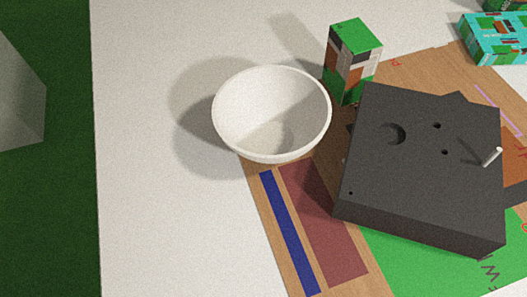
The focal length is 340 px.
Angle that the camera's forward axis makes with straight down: 33°
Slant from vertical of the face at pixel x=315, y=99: 22°
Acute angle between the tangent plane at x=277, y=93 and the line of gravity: 31°
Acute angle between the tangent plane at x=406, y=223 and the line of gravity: 0°
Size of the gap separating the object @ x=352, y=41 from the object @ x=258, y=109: 41 mm
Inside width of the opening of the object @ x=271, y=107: 122 mm
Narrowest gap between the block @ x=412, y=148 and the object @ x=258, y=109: 29 mm
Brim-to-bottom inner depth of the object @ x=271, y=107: 60 mm
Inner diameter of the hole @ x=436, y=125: 9 mm
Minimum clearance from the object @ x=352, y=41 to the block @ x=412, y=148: 7 mm
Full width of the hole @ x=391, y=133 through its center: 30 mm
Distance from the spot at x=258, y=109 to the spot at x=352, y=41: 136 mm
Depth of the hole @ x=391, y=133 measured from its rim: 8 mm
